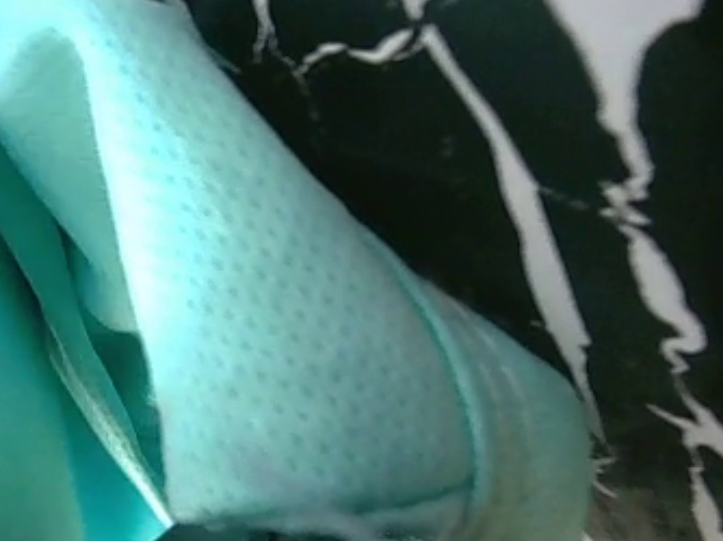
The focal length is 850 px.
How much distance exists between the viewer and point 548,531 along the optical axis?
0.083 m

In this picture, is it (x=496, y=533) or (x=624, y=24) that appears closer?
(x=624, y=24)

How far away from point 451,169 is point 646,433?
2.7cm

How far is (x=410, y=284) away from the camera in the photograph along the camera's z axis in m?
0.075

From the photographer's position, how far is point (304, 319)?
0.070 metres

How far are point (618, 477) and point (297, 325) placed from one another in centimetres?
3.3

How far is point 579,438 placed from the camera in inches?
3.03

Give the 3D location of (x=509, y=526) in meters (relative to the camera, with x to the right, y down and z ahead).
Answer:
(0.014, 0.025, 0.081)

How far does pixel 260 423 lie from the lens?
7.1 cm

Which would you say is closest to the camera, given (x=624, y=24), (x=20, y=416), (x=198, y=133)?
(x=624, y=24)

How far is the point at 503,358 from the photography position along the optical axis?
0.245 ft

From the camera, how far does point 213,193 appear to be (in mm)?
70

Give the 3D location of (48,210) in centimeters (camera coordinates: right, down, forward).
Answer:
(-3.4, -0.6, 8.9)

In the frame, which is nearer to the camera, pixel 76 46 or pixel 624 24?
pixel 624 24

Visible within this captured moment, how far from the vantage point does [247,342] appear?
0.070 metres

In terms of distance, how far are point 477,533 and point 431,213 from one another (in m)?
0.032

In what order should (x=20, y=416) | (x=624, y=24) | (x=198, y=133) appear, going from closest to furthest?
1. (x=624, y=24)
2. (x=198, y=133)
3. (x=20, y=416)

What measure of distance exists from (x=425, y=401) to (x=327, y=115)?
2.5cm

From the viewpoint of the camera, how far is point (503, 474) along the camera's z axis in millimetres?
77

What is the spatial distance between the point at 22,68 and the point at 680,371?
62 mm

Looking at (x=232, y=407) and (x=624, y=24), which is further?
(x=232, y=407)

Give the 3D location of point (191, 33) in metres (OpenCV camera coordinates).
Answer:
(-0.015, -0.020, 0.074)
